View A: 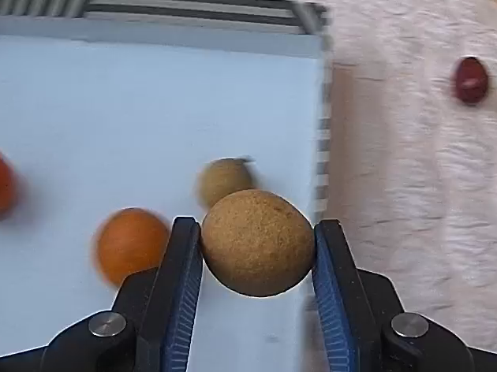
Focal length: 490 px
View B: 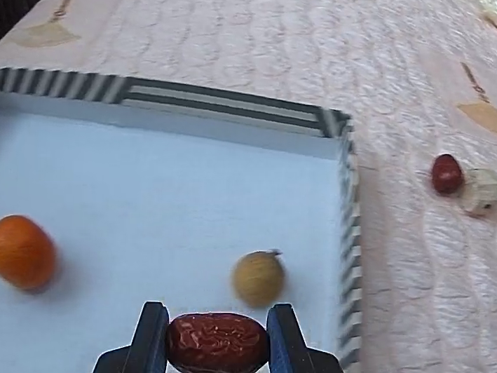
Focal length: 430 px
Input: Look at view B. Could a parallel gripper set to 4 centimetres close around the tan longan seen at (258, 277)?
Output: yes
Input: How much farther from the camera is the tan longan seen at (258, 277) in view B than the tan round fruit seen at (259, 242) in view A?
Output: 7.6 centimetres
